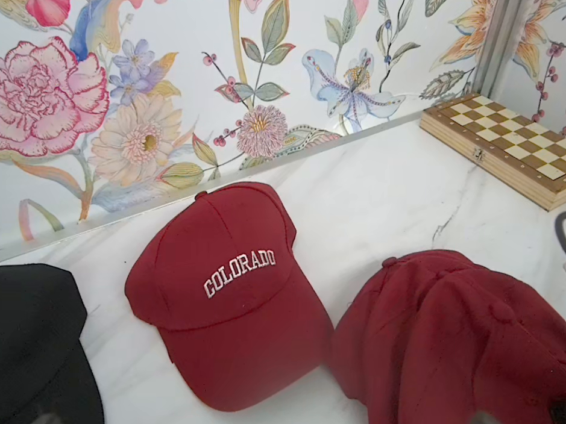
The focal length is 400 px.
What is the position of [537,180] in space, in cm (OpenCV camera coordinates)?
(33.2, -3.9, 54.7)

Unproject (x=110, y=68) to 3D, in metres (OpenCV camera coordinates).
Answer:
(-0.213, -0.165, 0.489)

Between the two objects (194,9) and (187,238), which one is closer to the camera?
(187,238)

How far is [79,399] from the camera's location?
357 mm

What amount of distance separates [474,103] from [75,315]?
2.173 ft

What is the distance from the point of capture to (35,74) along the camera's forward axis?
1.487ft

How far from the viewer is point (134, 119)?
21.04 inches

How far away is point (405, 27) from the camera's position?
2.212 feet

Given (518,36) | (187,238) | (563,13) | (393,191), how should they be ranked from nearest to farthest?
(187,238) → (393,191) → (563,13) → (518,36)

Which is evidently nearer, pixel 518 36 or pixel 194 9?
pixel 194 9

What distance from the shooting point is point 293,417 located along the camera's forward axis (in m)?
0.36

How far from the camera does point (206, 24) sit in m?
0.52

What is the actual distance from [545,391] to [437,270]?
0.11 meters

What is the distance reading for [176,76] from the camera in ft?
1.75

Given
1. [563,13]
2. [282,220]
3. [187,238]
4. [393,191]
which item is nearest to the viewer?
[187,238]

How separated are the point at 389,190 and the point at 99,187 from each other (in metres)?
0.41

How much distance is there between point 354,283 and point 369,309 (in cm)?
9.4

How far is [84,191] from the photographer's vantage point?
21.64 inches

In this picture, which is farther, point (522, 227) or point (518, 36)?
point (518, 36)

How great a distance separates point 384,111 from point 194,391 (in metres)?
0.57

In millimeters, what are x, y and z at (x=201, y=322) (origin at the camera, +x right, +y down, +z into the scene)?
(-79, 99, 387)

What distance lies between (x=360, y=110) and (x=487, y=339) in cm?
48.6

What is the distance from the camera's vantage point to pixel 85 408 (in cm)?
35.4
